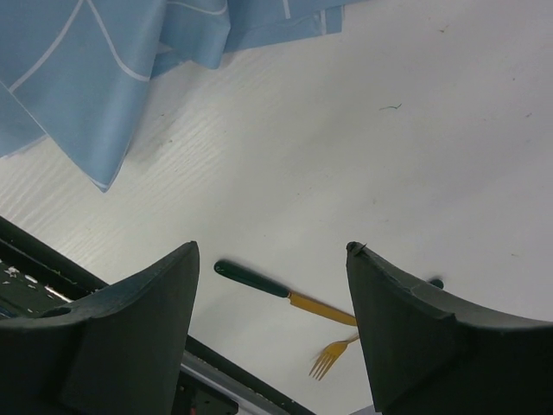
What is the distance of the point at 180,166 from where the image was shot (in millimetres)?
271

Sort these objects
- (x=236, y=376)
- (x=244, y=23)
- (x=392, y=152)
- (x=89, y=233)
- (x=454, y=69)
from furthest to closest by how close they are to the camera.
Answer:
(x=236, y=376) > (x=89, y=233) > (x=392, y=152) > (x=454, y=69) > (x=244, y=23)

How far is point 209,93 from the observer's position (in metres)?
0.243

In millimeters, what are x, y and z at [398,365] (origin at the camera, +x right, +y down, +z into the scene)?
(32, 41, 88)

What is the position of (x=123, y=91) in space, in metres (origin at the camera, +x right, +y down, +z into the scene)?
(-0.087, -0.066, 0.189)

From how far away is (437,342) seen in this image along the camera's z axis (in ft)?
0.218

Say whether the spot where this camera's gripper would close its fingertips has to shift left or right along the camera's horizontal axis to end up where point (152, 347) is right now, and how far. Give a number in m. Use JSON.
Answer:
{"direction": "left", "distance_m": 0.033}

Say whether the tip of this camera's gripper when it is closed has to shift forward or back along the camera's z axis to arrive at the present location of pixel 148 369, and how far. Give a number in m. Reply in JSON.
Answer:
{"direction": "back", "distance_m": 0.059}

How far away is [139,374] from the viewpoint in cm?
8.5

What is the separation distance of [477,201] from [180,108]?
0.885 feet

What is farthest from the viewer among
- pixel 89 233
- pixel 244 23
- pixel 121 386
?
pixel 89 233

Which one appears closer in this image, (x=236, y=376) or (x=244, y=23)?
(x=244, y=23)

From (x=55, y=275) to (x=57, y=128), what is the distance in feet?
0.604

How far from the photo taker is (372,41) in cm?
23.0

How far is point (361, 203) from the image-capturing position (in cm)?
30.0

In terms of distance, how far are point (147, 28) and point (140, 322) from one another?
15.7 cm

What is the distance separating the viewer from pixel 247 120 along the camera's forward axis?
25.4cm

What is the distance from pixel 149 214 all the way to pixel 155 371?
21.7 centimetres

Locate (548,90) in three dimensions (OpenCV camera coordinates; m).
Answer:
(0.207, -0.090, 0.255)

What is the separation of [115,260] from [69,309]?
26.3 cm

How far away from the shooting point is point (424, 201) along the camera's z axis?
302 millimetres

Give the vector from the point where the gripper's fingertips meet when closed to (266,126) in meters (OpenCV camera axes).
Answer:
(-0.006, -0.079, 0.108)

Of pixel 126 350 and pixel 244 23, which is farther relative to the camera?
pixel 244 23

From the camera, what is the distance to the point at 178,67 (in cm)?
23.2

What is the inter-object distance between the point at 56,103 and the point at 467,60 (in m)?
0.277

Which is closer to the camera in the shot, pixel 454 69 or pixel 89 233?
pixel 454 69

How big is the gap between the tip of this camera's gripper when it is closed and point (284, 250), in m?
0.176
